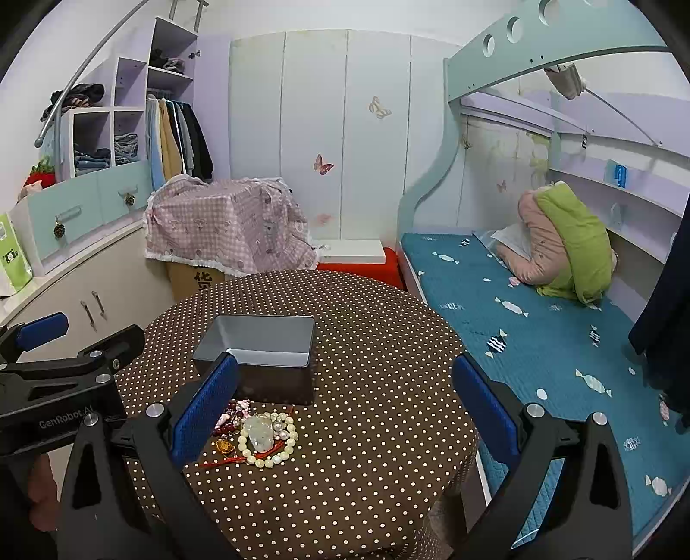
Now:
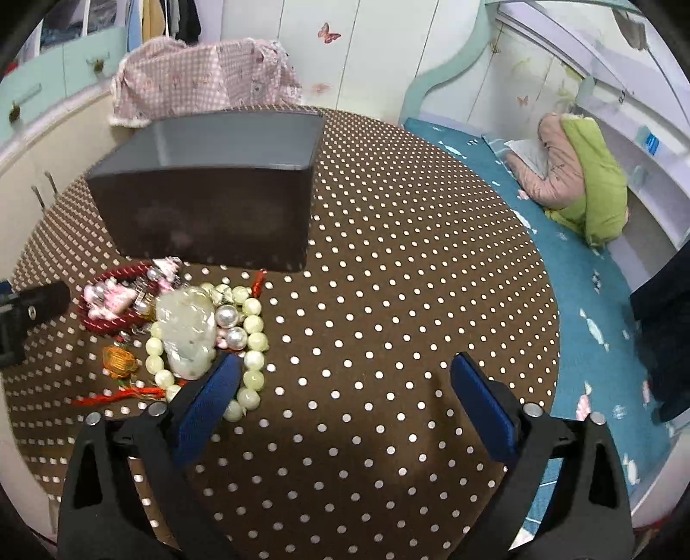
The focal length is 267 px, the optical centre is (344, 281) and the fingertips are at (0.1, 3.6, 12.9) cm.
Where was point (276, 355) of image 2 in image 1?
[302, 442]
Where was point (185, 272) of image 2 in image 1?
[253, 406]
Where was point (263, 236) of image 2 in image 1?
[292, 390]
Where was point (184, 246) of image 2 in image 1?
[250, 393]
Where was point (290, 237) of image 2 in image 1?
[305, 390]
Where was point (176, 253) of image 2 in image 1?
[246, 396]
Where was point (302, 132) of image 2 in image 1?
[304, 331]
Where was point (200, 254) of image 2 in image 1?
[259, 397]
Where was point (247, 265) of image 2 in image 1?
[285, 402]
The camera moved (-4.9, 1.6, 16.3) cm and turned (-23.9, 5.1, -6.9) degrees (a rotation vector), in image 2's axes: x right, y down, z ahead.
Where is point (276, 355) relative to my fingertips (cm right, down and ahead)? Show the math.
Match in image 1: (302, 442)
Lens distortion: too large to triangulate
Depth ~ 12.5 cm
Right of the camera ~ -3.4 cm
Down from the camera ~ 3.6 cm
From the fingertips = (right, down, depth) - fingertips = (-3.4, 3.6, 12.5) - (0.1, 3.6, 12.9) = (-3.5, 0.0, -0.4) cm
Would closing now pinch that exact spot? maybe
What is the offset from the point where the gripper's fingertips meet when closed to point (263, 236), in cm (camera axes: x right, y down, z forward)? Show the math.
Match in image 1: (292, 390)
Lens distortion: too large to triangulate
Depth ~ 13.6 cm
Right of the camera ~ -4.3 cm
Down from the camera ~ -2.4 cm
From the fingertips = (right, down, depth) - fingertips = (-4.3, -2.4, 13.6) - (0.1, 3.6, 12.9) = (-4.4, -6.0, 0.7) cm
Would closing now pinch that exact spot? no
